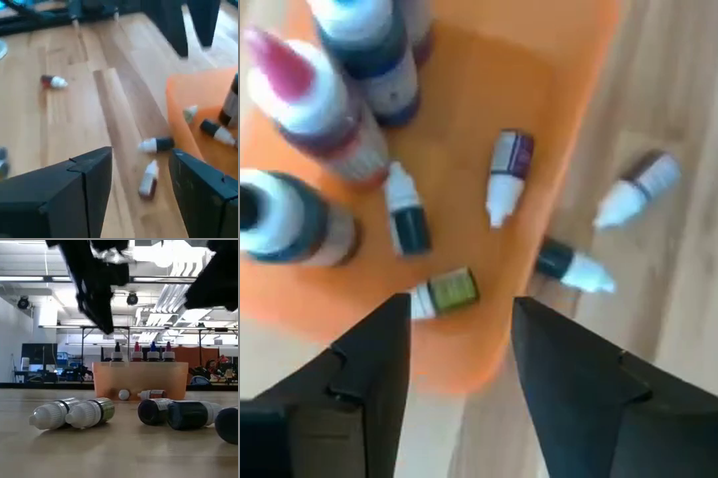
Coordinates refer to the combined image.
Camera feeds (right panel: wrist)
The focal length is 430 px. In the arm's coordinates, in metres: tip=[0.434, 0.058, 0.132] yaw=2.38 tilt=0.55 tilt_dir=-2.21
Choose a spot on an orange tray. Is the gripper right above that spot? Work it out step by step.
Orange tray: pixel (567, 99)
Where the gripper would land: (467, 323)
Error right in the picture ≈ 0.057 m
Error up in the picture ≈ 0.121 m
Picture right, in the arm's axes = (cos(yaw), sin(yaw)) = (cos(2.38), sin(2.38)) = (-0.724, 0.690)
Picture up, in the arm's axes = (-sin(yaw), cos(yaw)) = (-0.690, -0.724)
Move = error right × picture right + error up × picture up = 0.057 × (-0.724, 0.690) + 0.121 × (-0.690, -0.724) = (-0.125, -0.048) m
Target = tip + move = (0.434, 0.058) + (-0.125, -0.048) = (0.309, 0.010) m
Distance to move = √((-0.125)² + (-0.048)²) = 0.134 m
Lined up (within 0.02 m)? 0.134 ≥ 0.02, so no
